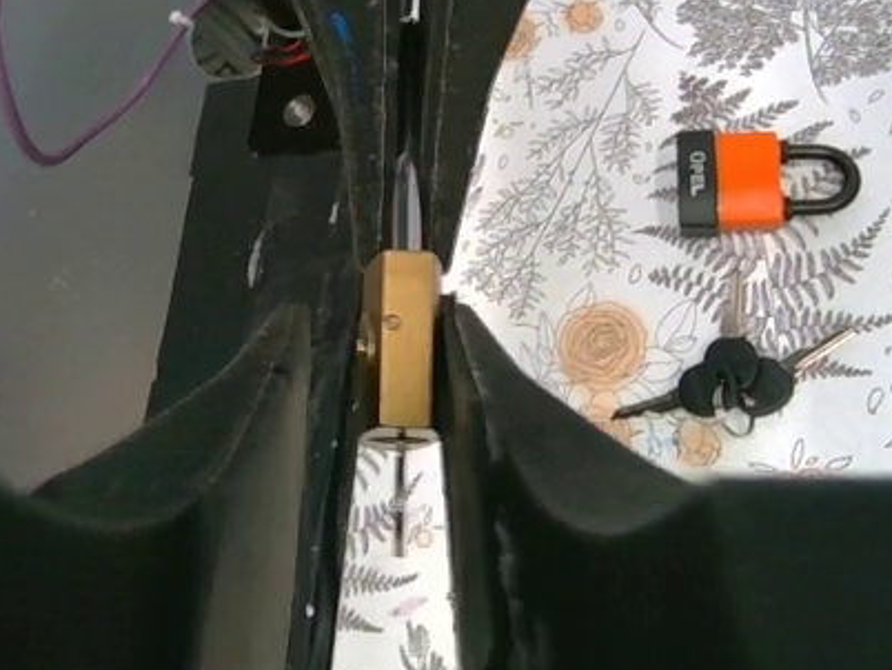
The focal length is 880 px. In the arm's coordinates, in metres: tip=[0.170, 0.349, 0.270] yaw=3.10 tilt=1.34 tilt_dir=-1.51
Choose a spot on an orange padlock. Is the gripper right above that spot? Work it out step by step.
Orange padlock: pixel (728, 169)
Going straight down, the gripper lands at: (633, 502)
Error right in the picture ≈ 0.060 m
Error up in the picture ≈ 0.128 m
Picture right, in the arm's axes = (cos(yaw), sin(yaw)) = (cos(3.10), sin(3.10)) = (-0.999, 0.042)
Picture up, in the arm's axes = (-sin(yaw), cos(yaw)) = (-0.042, -0.999)
Move = error right × picture right + error up × picture up = 0.060 × (-0.999, 0.042) + 0.128 × (-0.042, -0.999) = (-0.065, -0.125) m
New position = tip + move = (0.170, 0.349) + (-0.065, -0.125) = (0.105, 0.224) m
Length of the move = √((-0.065)² + (-0.125)²) = 0.141 m
Lined up (within 0.02 m)? 0.141 ≥ 0.02, so no
